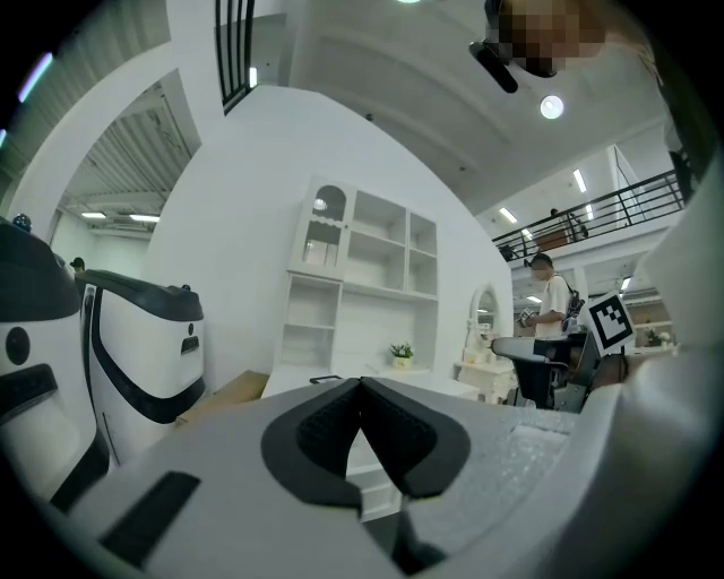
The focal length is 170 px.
> What's the depth of the spot at 506,304 in this frame? I need it in cm.
207
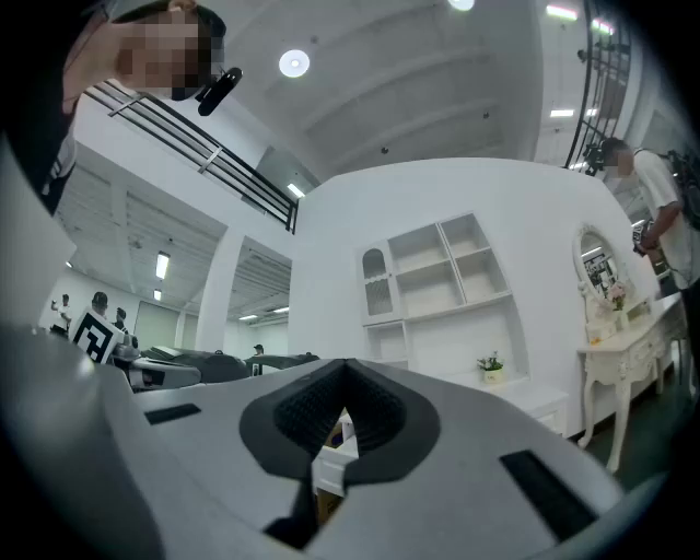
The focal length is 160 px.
> What's the depth of the spot at 300,337 in this frame? I need it in cm.
178
